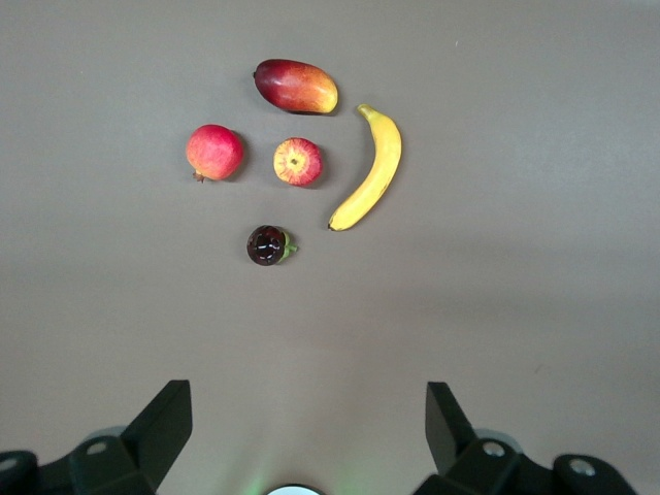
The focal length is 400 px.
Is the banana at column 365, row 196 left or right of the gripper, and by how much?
right: 2.2 inches
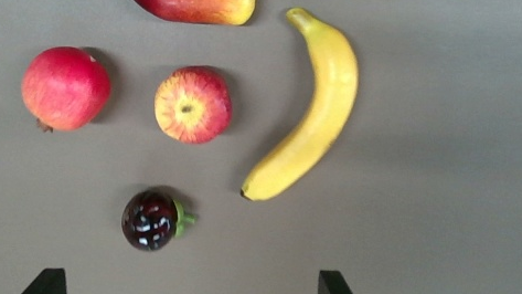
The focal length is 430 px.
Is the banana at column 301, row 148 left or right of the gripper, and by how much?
right: 3.4 inches
